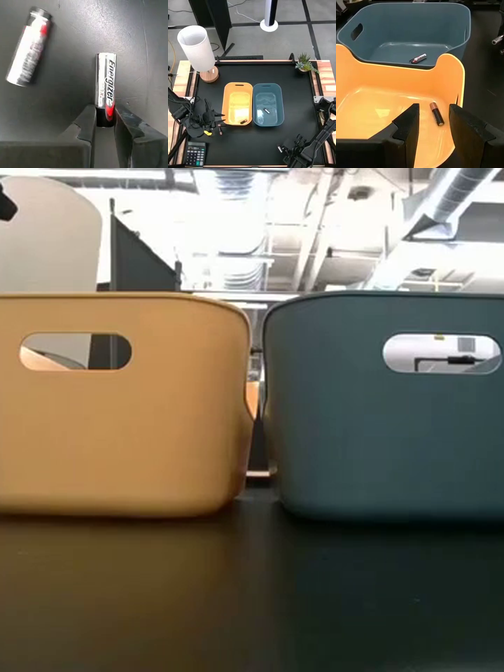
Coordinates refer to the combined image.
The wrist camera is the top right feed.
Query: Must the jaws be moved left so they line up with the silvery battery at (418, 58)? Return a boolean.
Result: True
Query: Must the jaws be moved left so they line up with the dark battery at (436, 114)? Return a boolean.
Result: False
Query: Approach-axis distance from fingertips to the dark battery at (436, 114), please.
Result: 0.165 m.
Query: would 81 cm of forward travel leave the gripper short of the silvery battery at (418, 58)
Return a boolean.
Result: False
